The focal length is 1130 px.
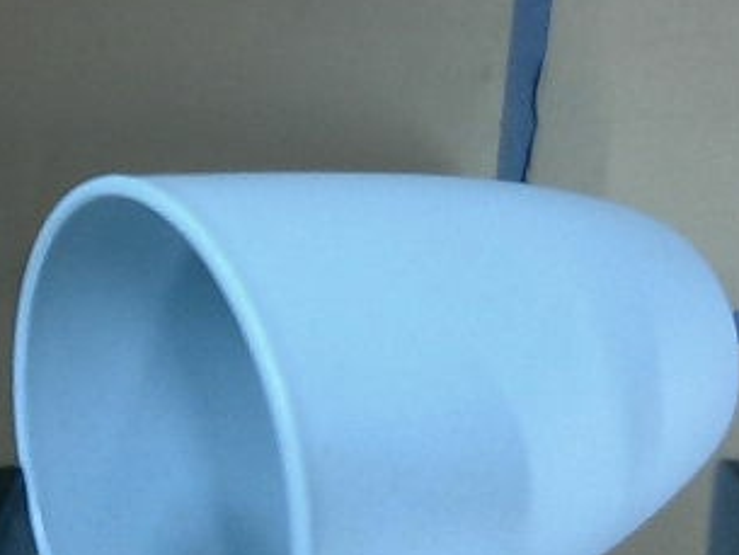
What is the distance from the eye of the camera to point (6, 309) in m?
0.186

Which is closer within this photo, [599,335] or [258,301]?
[258,301]

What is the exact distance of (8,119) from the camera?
175 millimetres

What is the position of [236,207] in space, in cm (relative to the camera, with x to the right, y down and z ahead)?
(-1.7, -0.9, 14.3)

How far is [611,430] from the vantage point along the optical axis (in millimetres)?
170

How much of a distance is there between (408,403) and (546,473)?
2.9cm

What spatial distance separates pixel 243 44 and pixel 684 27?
0.111 meters

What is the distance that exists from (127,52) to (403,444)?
8.5cm

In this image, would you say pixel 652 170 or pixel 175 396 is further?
pixel 652 170

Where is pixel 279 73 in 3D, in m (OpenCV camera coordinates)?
(-0.016, -0.036, 0.200)

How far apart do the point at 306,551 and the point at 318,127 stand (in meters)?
0.100

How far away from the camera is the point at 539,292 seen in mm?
165

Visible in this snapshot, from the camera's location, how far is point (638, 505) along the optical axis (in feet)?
0.605

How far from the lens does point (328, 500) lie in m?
0.129

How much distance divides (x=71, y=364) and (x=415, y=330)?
0.061m

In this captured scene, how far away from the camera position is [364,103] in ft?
0.699

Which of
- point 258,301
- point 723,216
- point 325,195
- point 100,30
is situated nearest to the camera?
point 258,301

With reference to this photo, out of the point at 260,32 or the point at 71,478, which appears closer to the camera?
the point at 71,478

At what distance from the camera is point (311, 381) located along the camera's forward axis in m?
0.130

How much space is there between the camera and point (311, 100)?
0.206 meters

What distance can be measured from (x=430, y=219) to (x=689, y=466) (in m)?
0.070

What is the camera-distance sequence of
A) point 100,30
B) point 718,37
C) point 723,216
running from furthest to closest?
point 723,216, point 718,37, point 100,30

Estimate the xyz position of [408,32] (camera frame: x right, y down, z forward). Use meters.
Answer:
(0.007, -0.046, 0.213)
